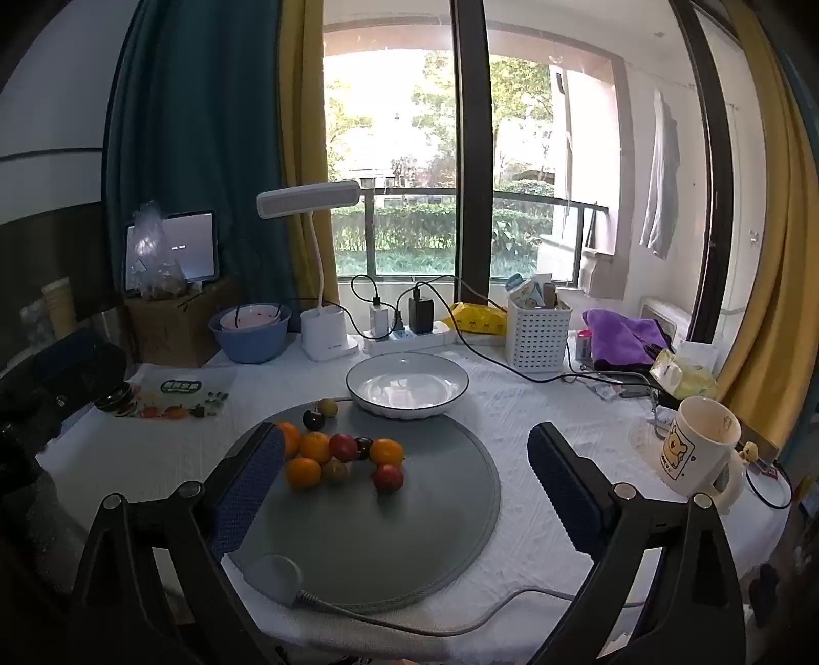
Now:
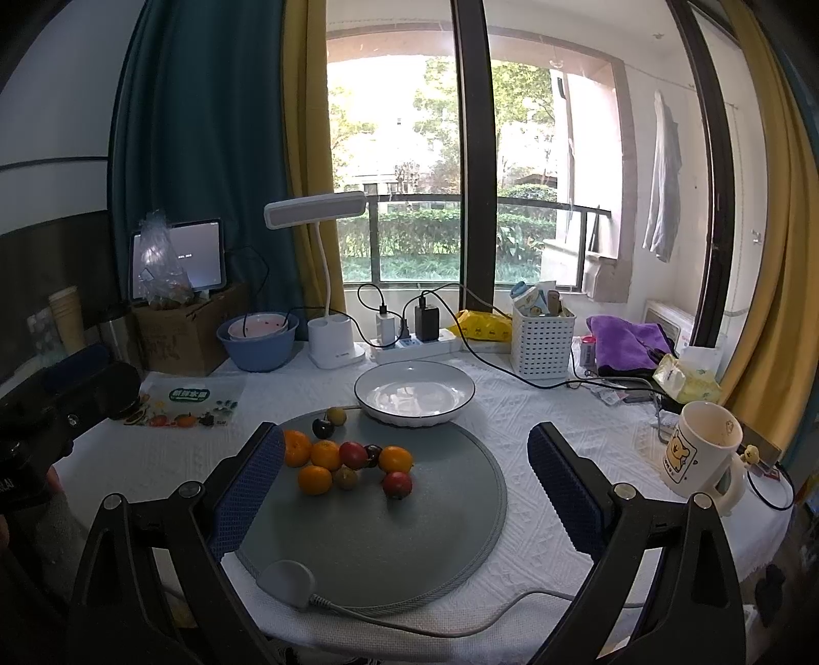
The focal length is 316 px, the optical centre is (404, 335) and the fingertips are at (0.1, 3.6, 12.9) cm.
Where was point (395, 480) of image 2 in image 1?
[386, 473]
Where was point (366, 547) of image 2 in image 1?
[355, 542]
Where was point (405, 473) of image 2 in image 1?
[396, 467]
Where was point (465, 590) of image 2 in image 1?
[456, 588]
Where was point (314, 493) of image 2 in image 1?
[303, 487]
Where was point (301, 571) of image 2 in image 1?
[289, 566]
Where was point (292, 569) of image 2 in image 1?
[281, 565]
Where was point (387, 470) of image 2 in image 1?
[377, 463]
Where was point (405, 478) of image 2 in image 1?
[396, 471]
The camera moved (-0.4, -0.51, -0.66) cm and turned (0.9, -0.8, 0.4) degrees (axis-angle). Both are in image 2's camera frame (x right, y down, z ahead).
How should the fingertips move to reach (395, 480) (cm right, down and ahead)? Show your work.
In image 1: (386, 473)
Lens distortion: small
With the camera's turn undone = (386, 473) rotated by (-0.9, 0.8, -0.4) degrees = (391, 479)
Disparity in x = 391 − 395 = -4 px, too small to triangulate
Depth ≈ 29.3 cm
Right of the camera ≈ -0.9 cm
Down from the camera ≈ 14.5 cm
From the fingertips = (right, down, depth) − fingertips = (-0.9, 14.5, 29.3) − (0.1, 3.6, 12.9) = (-1.0, 10.9, 16.4) cm
Would the fingertips close on that exact spot? no
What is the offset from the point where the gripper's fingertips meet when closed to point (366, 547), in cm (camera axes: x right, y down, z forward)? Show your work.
In image 1: (355, 542)
Lens distortion: too large to triangulate
Depth ≈ 23.8 cm
Right of the camera ≈ -3.4 cm
Down from the camera ≈ 19.3 cm
From the fingertips = (right, down, depth) − fingertips = (-3.4, 19.3, 23.8) − (0.1, 3.6, 12.9) = (-3.5, 15.7, 10.9) cm
Would the fingertips close on that exact spot? no
